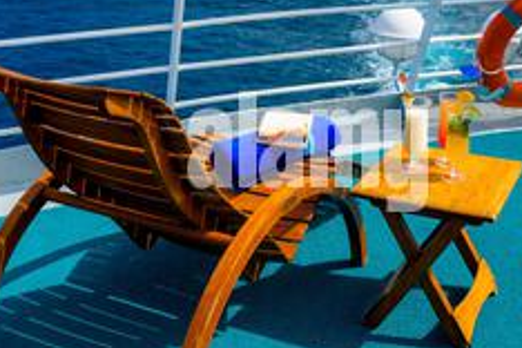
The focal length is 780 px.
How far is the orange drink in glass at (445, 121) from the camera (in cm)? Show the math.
Endpoints: (449, 95), (442, 148)
True size ~ 17.1 cm
Size in pixels = sqrt((449 - 442)**2 + (148 - 95)**2) = 53 px
Distance from the camera = focal length * true size / size in pixels = 780 * 17.1 / 53 = 251.7 cm
